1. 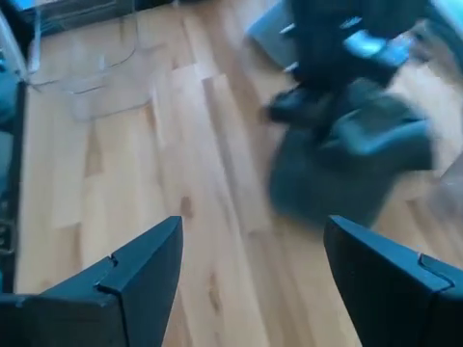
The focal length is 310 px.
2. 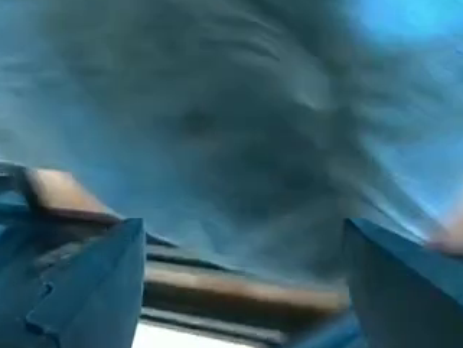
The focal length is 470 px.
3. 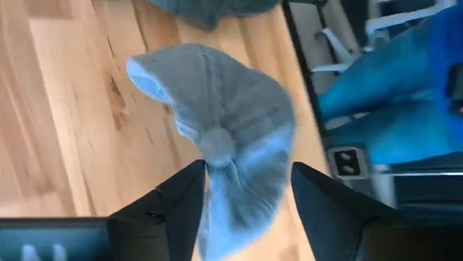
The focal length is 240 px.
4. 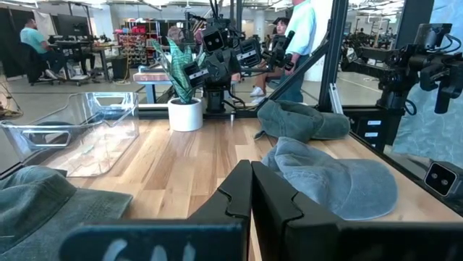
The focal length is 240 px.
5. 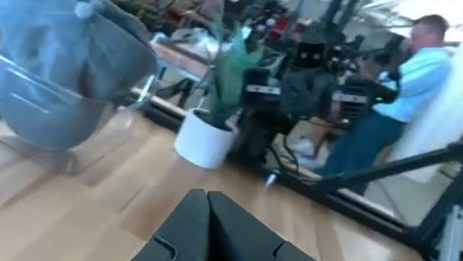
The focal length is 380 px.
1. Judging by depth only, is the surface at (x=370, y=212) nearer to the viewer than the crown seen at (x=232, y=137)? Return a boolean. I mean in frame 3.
true
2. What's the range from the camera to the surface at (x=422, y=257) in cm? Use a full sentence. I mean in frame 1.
The camera is separated from the surface at (x=422, y=257) by 7.3 cm.
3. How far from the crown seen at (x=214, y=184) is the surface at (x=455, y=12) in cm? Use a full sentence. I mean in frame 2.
The straight-line distance between the surface at (x=455, y=12) and the crown seen at (x=214, y=184) is 8.4 cm.
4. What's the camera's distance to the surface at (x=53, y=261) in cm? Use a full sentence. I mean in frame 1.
The distance from the camera to the surface at (x=53, y=261) is 44.2 cm.
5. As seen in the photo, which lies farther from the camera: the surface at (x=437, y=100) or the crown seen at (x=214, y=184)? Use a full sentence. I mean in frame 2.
Depth comparison of the surface at (x=437, y=100) and the crown seen at (x=214, y=184): the farther is the crown seen at (x=214, y=184).
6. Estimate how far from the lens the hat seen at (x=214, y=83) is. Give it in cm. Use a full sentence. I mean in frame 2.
From the lens, the hat seen at (x=214, y=83) is about 14.4 cm away.
